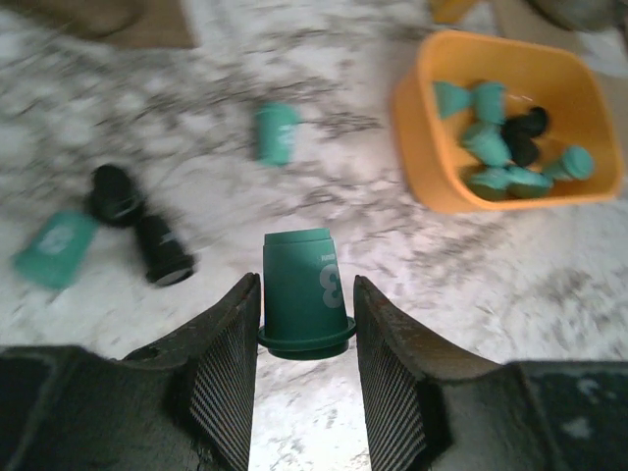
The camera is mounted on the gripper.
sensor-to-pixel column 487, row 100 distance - 390 mm.
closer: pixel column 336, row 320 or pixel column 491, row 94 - Pixel column 336, row 320.
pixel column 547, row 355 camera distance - 389 mm.
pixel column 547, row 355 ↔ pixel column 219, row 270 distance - 340 mm.
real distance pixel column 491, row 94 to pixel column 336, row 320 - 358 mm.
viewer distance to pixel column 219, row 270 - 281 mm.
